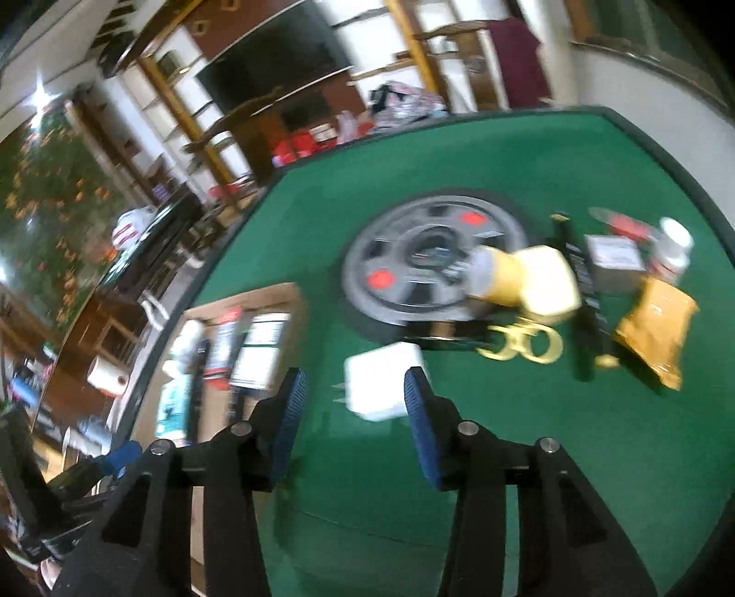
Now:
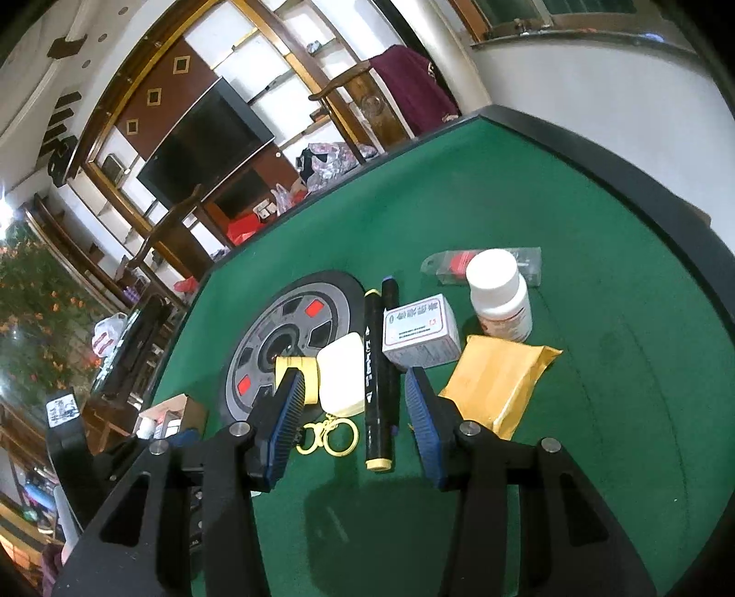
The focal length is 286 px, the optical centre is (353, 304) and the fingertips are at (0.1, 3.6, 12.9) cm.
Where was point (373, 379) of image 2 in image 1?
[584, 291]
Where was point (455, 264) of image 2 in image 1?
[616, 221]
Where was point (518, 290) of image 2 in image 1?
[681, 253]
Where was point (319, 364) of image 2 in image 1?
[523, 266]
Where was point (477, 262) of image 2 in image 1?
[666, 223]
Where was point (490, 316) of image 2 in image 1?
[668, 264]
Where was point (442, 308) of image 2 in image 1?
[633, 249]
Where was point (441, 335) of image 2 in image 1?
[638, 268]
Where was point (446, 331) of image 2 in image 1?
[641, 267]
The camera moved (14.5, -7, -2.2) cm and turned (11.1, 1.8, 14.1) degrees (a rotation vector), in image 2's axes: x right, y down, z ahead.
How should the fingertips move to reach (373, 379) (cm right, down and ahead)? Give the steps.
Same point in image 1: (584, 291)
Lens distortion: too large to triangulate
Estimated depth ≈ 17.9 cm
Right of the camera = (x - centre x) * depth / focal length = (373 - 353) * 17.9 / 286 = 1.3 cm
Down from the camera = (y - centre y) * depth / focal length = (379 - 304) * 17.9 / 286 = 4.7 cm
From the fingertips = (right, down, depth) - fingertips = (1.3, 4.7, 17.9) - (0.1, 3.6, 12.9) = (1.2, 1.1, 5.0) cm
Would closing now pinch that exact spot? no
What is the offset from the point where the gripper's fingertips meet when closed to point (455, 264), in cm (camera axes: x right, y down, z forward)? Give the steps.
Same point in image 1: (616, 221)
Lens distortion: too large to triangulate
Estimated depth ≈ 22.1 cm
Right of the camera ≈ 8.3 cm
Down from the camera ≈ -3.2 cm
From the fingertips = (right, down, depth) - fingertips = (8.3, -3.2, 22.1) - (0.1, 3.6, 12.9) = (8.2, -6.8, 9.2) cm
Would closing now pinch that exact spot? no
